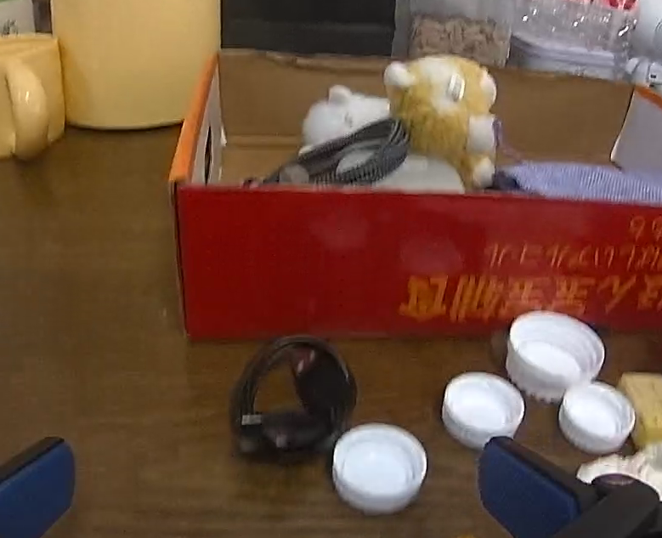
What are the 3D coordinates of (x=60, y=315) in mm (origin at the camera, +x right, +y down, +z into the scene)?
(-120, 20, 264)

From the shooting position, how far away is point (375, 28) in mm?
588

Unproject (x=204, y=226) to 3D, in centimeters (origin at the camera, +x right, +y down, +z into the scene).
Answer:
(-4.5, -1.5, 22.4)

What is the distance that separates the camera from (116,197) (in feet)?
1.205

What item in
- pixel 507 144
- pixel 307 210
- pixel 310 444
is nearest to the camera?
pixel 310 444

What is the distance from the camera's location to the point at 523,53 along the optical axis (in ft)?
2.031

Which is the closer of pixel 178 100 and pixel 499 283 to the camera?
pixel 499 283

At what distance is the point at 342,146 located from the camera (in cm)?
34.1

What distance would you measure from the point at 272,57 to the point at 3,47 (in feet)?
0.752

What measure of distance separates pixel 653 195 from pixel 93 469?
0.963 feet

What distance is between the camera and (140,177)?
395 mm

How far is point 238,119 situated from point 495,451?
0.347 metres

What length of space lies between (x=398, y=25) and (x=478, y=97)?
13.71 inches

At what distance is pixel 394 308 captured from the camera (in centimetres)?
25.3

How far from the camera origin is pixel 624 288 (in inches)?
10.26

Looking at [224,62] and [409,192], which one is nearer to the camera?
[409,192]

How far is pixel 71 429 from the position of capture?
0.209 meters

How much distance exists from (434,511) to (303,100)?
0.312 meters

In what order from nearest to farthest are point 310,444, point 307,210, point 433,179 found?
point 310,444 < point 307,210 < point 433,179

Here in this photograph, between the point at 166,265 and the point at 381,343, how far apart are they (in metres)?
0.115

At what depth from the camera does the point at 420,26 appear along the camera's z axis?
58.5 centimetres

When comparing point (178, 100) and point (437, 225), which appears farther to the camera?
point (178, 100)

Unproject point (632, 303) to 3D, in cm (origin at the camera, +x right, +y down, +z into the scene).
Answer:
(13.8, 1.5, 26.7)
